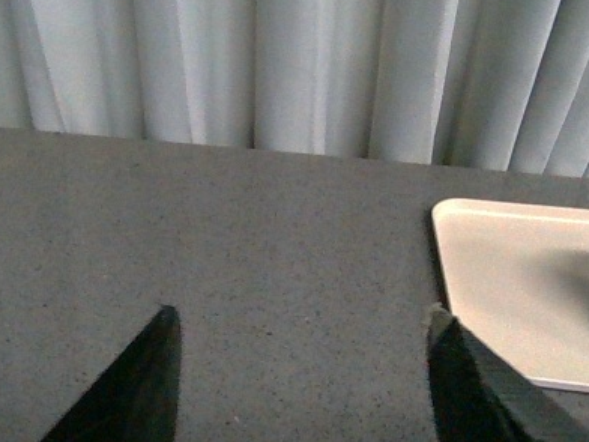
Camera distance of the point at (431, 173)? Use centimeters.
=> roughly 68.6cm
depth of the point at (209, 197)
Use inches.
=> roughly 24.1in
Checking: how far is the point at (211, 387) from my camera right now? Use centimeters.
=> roughly 39.6cm
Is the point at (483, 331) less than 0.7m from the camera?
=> yep
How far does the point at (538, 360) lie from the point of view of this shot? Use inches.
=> roughly 17.2in
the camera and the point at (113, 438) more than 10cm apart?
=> nope
